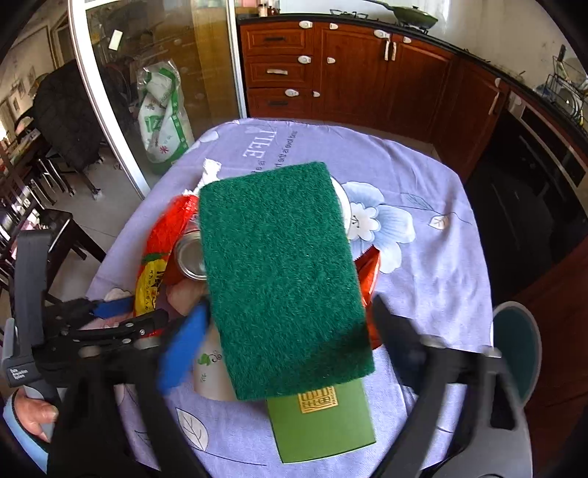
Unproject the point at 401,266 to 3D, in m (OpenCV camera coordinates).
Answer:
(0.141, 0.037, 0.263)

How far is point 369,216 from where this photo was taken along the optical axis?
310 mm

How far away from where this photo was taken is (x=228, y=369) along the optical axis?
0.297 ft

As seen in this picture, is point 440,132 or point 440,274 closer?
point 440,274

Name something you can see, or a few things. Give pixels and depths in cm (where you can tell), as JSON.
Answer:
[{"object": "bin", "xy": [516, 346]}, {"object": "green box", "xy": [323, 419], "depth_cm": 10.0}, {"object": "round table", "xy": [441, 235], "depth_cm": 28.5}, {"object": "green sponge", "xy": [283, 272], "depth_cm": 9.9}]

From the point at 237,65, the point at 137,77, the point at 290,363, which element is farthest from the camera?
the point at 237,65

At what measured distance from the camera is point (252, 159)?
1.297ft

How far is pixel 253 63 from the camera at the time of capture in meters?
1.036

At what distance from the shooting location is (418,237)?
11.26 inches

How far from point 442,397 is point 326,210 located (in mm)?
90

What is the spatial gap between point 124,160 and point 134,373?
2.343 ft

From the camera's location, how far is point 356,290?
9.7 cm

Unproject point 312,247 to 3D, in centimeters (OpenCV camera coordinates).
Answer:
(1.0, 0.5, 10.1)

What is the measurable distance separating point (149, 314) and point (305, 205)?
0.565ft

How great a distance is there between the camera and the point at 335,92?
1110 millimetres

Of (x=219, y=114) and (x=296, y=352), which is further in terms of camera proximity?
(x=219, y=114)

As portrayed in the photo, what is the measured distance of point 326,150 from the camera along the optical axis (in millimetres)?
408

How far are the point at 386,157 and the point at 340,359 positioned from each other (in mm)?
408
